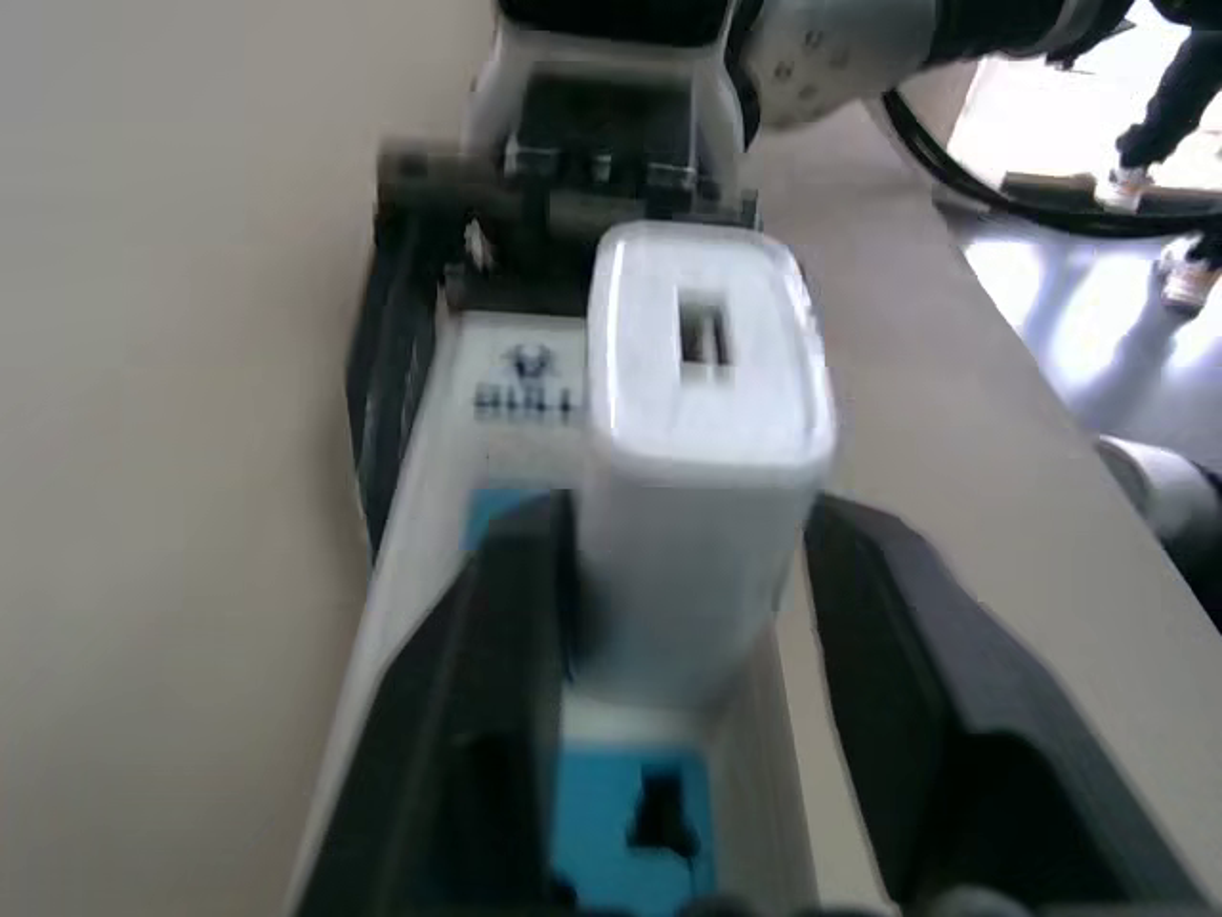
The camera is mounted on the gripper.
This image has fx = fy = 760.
Looking at the small white charger block, how wide is it in millimetres? Leave out the unit.
24

What is the maximum extent of the small white charger block in millimetres? Leave out the unit.
61

Range to the small white charger block in millimetres? Leave out the unit.
79

